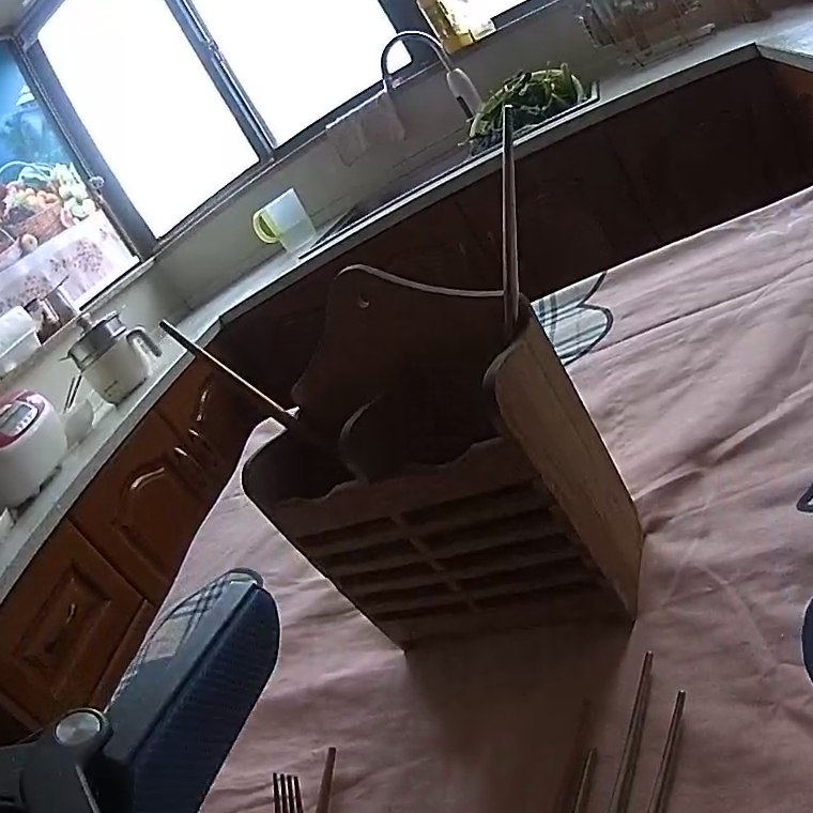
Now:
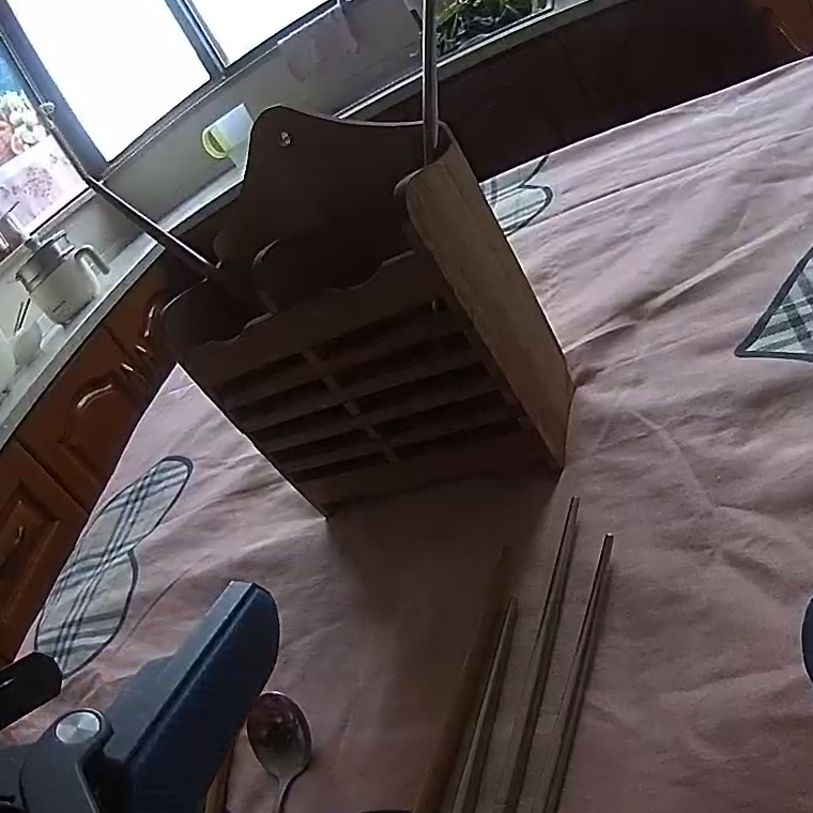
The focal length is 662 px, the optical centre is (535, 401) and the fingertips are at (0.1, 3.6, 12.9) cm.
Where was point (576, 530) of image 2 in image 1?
[650, 684]
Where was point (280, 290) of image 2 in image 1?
[369, 463]
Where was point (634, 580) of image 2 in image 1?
[704, 734]
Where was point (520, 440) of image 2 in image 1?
[597, 597]
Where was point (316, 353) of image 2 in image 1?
[403, 519]
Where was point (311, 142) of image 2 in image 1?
[389, 307]
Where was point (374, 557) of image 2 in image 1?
[456, 698]
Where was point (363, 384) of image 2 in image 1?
[448, 547]
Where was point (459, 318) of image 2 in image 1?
[544, 497]
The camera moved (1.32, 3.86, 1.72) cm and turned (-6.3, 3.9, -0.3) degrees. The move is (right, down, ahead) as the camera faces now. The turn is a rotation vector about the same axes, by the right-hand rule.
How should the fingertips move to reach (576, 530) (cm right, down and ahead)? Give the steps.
In image 1: (650, 684)
Lens distortion: too large to triangulate
Estimated depth: about 24.7 cm
Right of the camera = (x - centre x) * depth / focal length = (576 - 535) * 24.7 / 662 = 1.5 cm
Down from the camera = (y - centre y) * depth / focal length = (530 - 401) * 24.7 / 662 = 4.8 cm
Offset = (right, down, depth) - fingertips = (1.5, 4.8, 24.7) - (0.1, 3.6, 12.9) = (1.4, 1.2, 11.8) cm
Between the fingers? no
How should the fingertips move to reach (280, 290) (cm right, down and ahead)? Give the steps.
In image 1: (369, 463)
Lens distortion: too large to triangulate
Estimated depth: about 23.9 cm
Right of the camera: about -9.8 cm
Down from the camera: about -4.3 cm
Offset = (right, down, depth) - fingertips = (-9.8, -4.3, 23.9) - (0.1, 3.6, 12.9) = (-9.9, -7.9, 11.0) cm
Between the fingers? no
